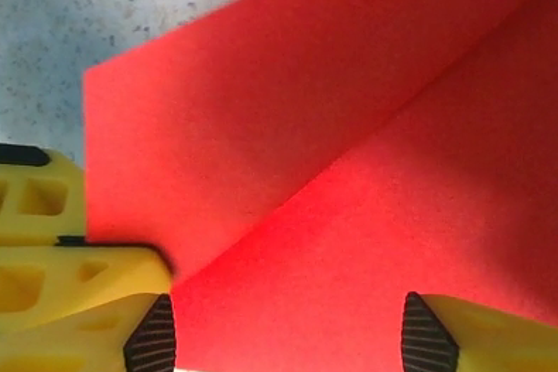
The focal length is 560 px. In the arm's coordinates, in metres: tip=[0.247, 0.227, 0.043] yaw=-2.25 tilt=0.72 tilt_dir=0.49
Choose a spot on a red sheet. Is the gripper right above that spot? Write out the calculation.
Red sheet: pixel (486, 195)
Spot straight below the gripper: (386, 252)
Error right in the picture ≈ 0.021 m
Error up in the picture ≈ 0.017 m
Picture right, in the arm's axes = (cos(yaw), sin(yaw)) = (cos(-2.25), sin(-2.25)) = (-0.628, -0.778)
Picture up, in the arm's axes = (-sin(yaw), cos(yaw)) = (0.778, -0.628)
Move = error right × picture right + error up × picture up = 0.021 × (-0.628, -0.778) + 0.017 × (0.778, -0.628) = (0.000, -0.027) m
Goal = tip + move = (0.247, 0.227) + (0.000, -0.027) = (0.247, 0.200) m
Length of the move = √(0.000² + (-0.027)²) = 0.027 m
Lined up (within 0.02 m)? 0.027 ≥ 0.02, so no
